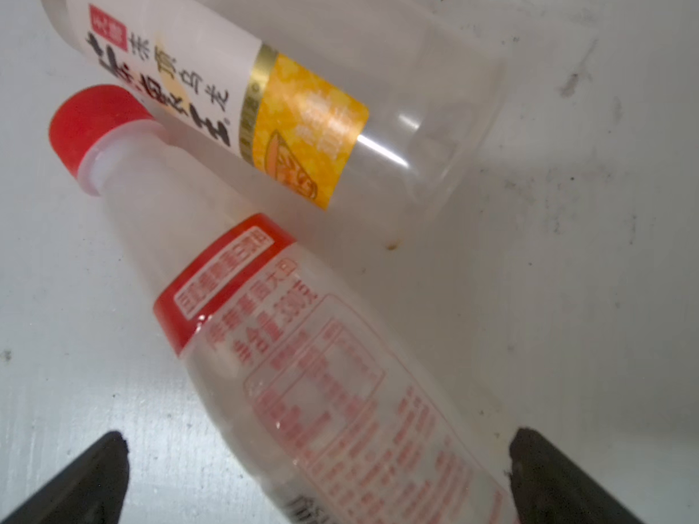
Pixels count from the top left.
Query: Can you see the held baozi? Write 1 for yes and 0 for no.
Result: 0
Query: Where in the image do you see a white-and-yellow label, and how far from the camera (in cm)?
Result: 232,79, 8.7 centimeters
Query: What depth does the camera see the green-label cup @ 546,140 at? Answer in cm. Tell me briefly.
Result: I can't tell, because I don't see any green-label cup.
